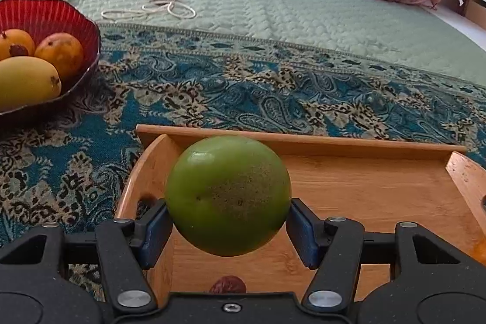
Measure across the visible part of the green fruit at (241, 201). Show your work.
True span ≈ 5.2 cm
Edge pixels: (172, 167), (283, 222)
Apparent span = √((283 − 172)² + (222 − 167)²) = 124 px
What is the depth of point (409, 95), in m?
0.473
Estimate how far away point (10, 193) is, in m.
0.231
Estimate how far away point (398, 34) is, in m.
0.779
